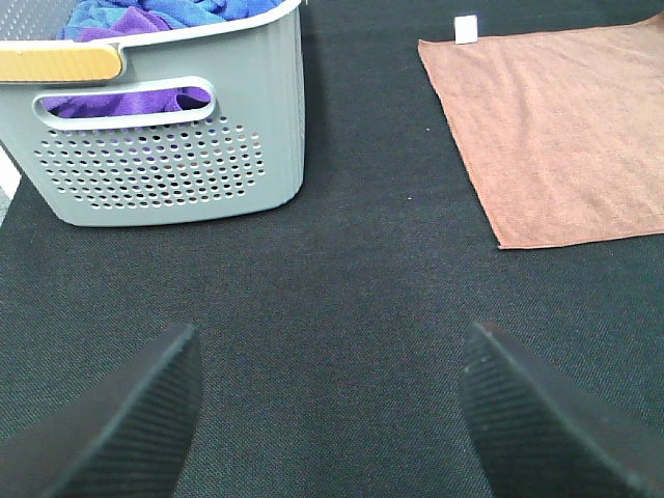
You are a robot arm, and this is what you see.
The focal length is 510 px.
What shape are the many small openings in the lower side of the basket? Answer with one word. Round
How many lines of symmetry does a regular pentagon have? Five lines
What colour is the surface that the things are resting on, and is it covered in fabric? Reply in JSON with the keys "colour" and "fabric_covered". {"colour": "black", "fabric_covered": true}
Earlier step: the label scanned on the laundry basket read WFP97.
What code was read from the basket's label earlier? The code read from the label was WFP97.
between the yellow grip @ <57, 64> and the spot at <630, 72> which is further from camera spot at <630, 72>
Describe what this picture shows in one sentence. A grey plastic basket holding blue and purple cloths sits on a dark surface, with a brownish-orange cloth laid flat to the right and two blurry dark gripper fingers at the bottom.
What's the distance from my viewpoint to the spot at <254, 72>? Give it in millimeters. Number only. 356
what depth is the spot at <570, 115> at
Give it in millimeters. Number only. 561
